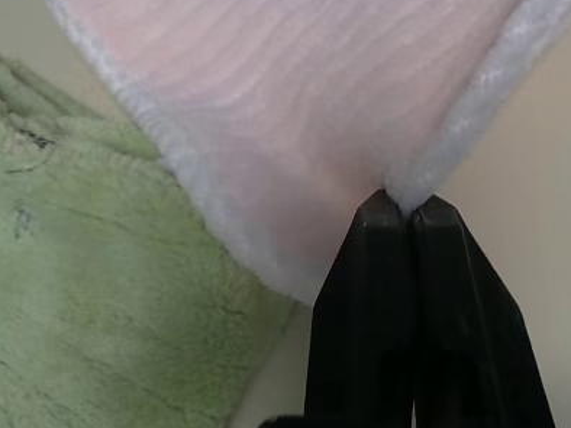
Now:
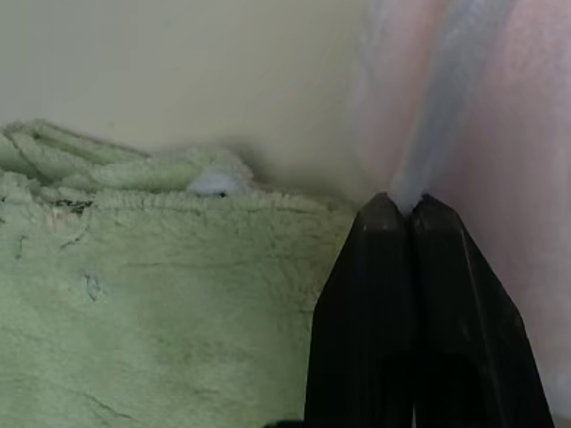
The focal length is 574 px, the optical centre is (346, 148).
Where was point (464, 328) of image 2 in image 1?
on the gripper
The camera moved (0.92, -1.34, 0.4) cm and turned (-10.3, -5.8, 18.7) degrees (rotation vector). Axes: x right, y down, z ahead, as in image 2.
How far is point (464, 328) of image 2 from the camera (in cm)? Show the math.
Match in image 1: it moves with the camera, so can't triangulate
Estimated depth ≈ 7.7 cm
